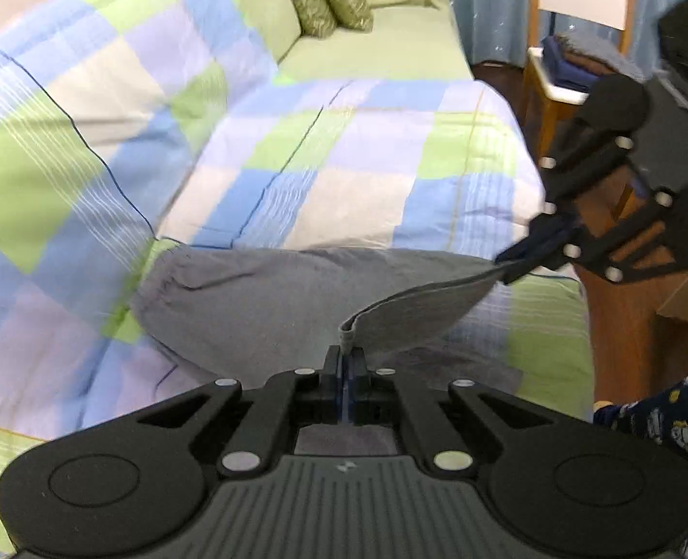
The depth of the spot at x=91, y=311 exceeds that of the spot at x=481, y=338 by 0.068 m.
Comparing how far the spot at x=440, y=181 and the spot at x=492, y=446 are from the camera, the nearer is the spot at x=492, y=446.
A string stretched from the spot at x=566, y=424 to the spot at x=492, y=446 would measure 0.019 m.
